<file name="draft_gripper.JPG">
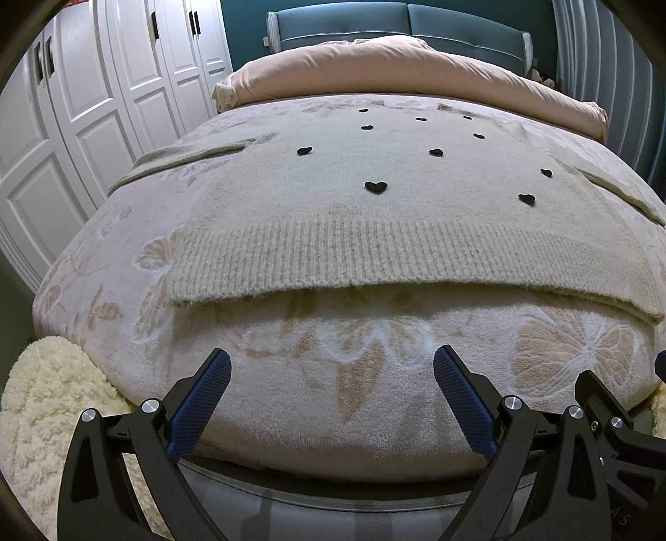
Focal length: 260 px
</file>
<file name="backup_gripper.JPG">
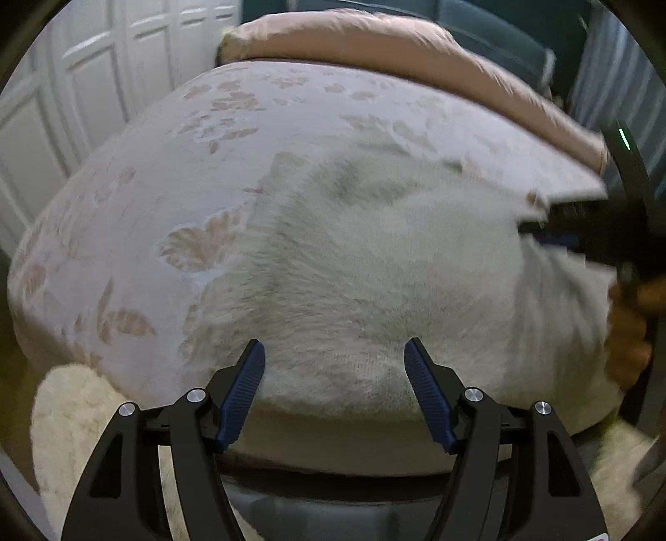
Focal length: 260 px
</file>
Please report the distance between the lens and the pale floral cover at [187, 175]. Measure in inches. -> Depth: 8.2 inches.
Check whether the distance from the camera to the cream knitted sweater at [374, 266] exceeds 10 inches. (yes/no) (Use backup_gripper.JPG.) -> no
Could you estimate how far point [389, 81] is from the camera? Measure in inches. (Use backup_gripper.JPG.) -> Estimated at 20.5 inches.
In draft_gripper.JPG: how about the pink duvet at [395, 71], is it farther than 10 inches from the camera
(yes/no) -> yes
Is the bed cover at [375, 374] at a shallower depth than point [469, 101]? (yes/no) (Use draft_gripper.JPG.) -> yes
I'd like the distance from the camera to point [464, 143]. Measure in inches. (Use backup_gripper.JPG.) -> Point [464, 143] sits about 14.1 inches away.
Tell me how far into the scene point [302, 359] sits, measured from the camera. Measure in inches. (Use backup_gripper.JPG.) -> I'd estimate 4.8 inches.
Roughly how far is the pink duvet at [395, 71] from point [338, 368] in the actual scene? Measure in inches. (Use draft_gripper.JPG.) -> approx 34.4 inches
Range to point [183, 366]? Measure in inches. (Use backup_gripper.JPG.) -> 4.9 inches or so.
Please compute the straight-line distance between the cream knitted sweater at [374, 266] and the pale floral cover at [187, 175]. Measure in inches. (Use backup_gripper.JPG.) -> That's roughly 7.9 inches.
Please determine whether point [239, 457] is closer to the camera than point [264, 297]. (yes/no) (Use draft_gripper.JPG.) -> yes
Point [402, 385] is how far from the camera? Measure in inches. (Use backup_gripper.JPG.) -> Depth: 4.7 inches.
